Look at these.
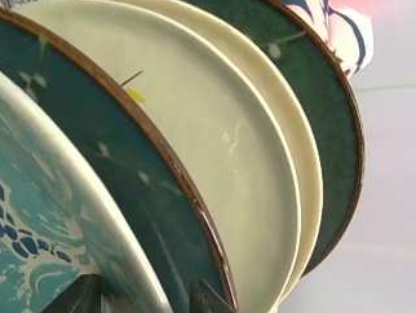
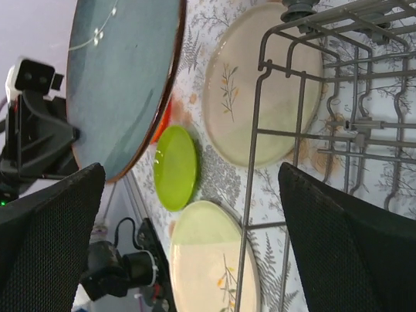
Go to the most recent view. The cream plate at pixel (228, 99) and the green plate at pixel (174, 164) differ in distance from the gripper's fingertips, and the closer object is the cream plate.
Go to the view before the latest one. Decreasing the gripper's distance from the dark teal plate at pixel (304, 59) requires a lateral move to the right.
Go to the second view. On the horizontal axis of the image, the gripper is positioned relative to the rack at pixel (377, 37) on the left.
